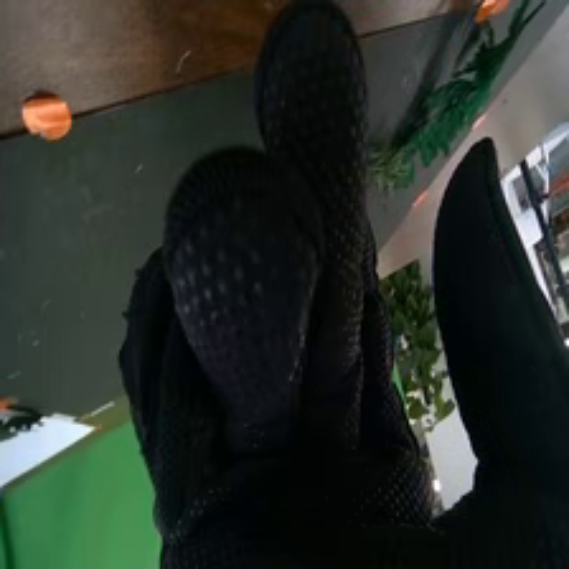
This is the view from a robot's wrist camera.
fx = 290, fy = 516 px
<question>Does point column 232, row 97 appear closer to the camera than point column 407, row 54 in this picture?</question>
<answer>yes</answer>
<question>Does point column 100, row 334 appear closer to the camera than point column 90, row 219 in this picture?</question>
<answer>no</answer>
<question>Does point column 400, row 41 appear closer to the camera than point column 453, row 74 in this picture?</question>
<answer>yes</answer>
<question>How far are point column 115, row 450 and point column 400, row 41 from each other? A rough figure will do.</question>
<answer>approx. 1.38 metres</answer>
